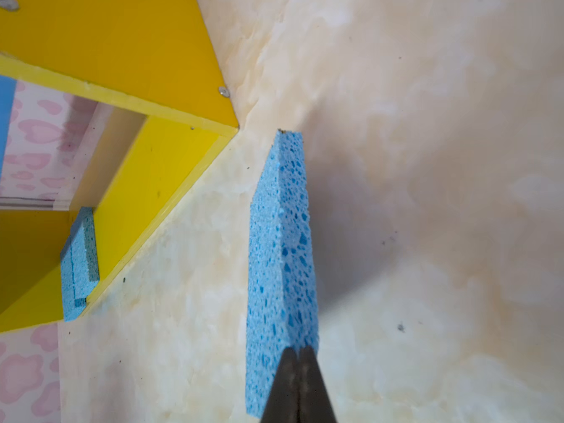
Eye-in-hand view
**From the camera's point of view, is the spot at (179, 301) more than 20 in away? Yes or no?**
No

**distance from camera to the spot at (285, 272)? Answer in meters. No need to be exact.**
Roughly 0.11 m.

